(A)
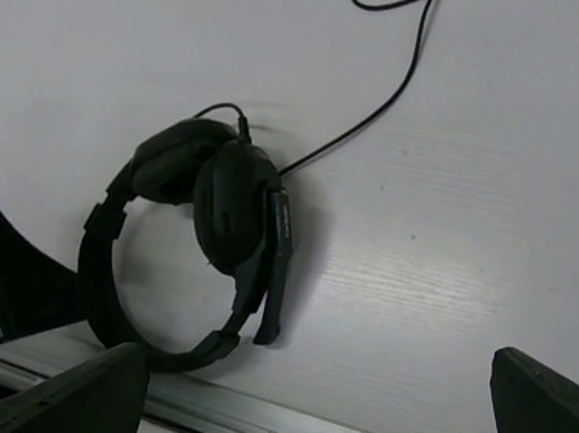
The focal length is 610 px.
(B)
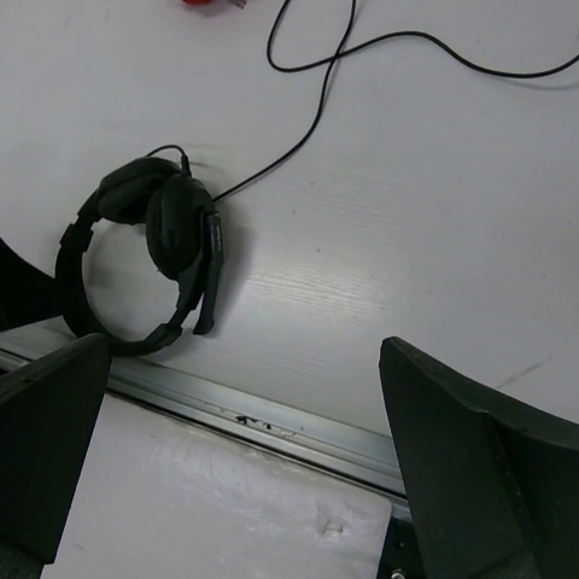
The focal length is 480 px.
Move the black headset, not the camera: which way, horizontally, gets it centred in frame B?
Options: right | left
right
